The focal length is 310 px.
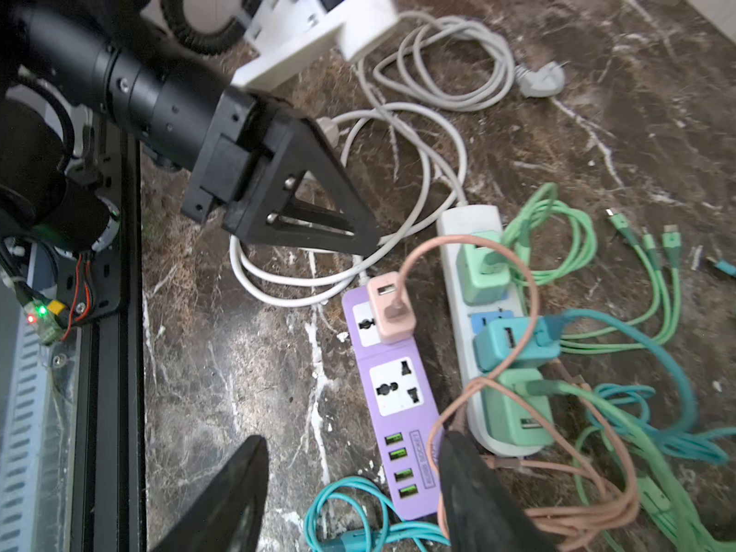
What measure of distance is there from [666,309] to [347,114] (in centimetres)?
35.2

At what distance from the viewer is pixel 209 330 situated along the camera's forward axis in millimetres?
293

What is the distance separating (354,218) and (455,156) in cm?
20.8

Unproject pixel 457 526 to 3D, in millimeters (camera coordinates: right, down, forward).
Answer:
(23, 61, 82)

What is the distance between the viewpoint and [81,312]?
0.29 m

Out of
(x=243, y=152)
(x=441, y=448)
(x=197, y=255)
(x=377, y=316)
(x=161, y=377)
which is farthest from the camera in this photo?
(x=197, y=255)

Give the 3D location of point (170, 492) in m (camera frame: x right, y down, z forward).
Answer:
(-0.163, 0.168, 0.249)

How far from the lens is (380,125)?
1.196 feet

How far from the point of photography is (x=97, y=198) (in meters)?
0.31

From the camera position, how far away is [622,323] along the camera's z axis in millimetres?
254

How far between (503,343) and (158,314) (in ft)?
1.03

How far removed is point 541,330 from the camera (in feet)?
0.64

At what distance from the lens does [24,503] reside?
248 mm

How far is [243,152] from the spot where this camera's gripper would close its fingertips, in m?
0.13

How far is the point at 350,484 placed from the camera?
0.24 metres

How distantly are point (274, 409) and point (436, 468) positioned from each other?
0.455 ft

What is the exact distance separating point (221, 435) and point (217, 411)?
0.02 meters

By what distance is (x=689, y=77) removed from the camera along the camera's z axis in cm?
36.0

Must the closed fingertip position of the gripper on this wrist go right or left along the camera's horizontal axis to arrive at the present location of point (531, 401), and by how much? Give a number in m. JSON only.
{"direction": "right", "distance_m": 0.101}

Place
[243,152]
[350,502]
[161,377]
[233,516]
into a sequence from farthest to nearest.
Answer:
[161,377]
[350,502]
[243,152]
[233,516]

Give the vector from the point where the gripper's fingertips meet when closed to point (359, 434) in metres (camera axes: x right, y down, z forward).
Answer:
(-0.002, 0.072, 0.161)

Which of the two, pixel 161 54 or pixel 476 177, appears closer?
pixel 161 54

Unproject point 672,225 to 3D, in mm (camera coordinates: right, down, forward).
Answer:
(275, -43, 293)

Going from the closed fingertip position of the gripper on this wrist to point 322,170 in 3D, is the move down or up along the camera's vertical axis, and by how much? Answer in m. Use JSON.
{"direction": "up", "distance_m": 0.103}

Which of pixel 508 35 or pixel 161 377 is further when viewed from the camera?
pixel 508 35

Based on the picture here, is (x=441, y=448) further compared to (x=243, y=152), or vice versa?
(x=243, y=152)

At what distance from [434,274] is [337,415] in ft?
0.48
